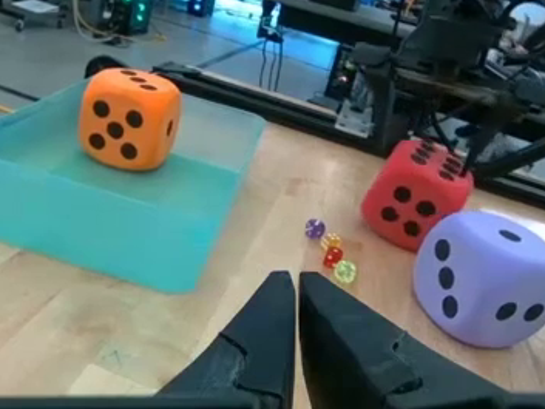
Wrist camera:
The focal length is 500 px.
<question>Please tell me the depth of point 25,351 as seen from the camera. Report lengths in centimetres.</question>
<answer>The camera is separated from point 25,351 by 26.5 cm.</answer>
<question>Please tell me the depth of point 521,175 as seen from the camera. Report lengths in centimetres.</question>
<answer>The camera is separated from point 521,175 by 77.4 cm.</answer>
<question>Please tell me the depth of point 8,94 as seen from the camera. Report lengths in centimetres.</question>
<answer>The camera is separated from point 8,94 by 271.2 cm.</answer>
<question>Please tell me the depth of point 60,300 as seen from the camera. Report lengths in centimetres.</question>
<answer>The camera is separated from point 60,300 by 30.6 cm.</answer>
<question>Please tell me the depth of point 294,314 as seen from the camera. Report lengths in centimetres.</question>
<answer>The camera is separated from point 294,314 by 8.5 cm.</answer>
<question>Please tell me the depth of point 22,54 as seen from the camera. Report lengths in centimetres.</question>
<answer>The camera is separated from point 22,54 by 335.7 cm.</answer>
